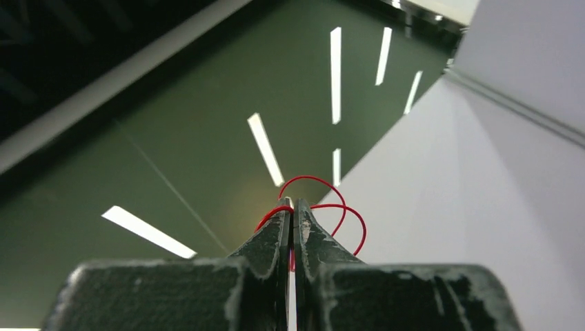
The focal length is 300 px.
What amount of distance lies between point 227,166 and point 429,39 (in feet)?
3.226

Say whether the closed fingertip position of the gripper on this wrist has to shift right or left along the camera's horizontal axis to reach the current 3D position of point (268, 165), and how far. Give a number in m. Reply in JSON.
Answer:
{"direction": "left", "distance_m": 0.096}

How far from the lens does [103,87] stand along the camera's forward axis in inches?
45.42

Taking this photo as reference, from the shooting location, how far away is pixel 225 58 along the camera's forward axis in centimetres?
127.6

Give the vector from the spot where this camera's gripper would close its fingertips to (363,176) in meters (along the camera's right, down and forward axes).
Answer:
(0.180, 0.009, 0.649)

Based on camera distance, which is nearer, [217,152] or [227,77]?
[217,152]

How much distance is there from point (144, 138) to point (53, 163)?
1.100 ft

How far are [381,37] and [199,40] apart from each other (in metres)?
0.805

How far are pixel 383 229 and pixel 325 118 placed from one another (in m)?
0.517

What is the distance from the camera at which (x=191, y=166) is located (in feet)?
3.436

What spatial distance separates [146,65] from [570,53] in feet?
4.387

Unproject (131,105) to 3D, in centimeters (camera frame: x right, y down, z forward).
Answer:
(-66.4, -24.6, 118.6)

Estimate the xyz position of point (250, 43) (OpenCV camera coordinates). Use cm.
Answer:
(-20.8, -54.5, 131.2)

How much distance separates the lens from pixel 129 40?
1211 mm

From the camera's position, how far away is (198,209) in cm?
97.3

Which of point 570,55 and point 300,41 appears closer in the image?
point 570,55

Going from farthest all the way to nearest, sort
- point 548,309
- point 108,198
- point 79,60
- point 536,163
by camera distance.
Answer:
1. point 79,60
2. point 108,198
3. point 536,163
4. point 548,309

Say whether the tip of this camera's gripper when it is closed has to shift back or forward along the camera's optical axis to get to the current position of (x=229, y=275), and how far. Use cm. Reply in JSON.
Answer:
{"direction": "back", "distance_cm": 11.6}

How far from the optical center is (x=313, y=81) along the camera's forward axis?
119.2 centimetres

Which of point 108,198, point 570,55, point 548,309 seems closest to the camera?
point 548,309

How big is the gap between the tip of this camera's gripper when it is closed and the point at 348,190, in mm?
652

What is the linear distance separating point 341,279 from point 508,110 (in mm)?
1002

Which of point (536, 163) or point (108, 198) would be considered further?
point (108, 198)

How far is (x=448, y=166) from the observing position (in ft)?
2.545

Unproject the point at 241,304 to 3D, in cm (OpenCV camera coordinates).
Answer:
(-0.6, 1.5, 3.3)

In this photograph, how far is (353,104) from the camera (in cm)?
112.7

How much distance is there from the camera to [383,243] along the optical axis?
0.709 m
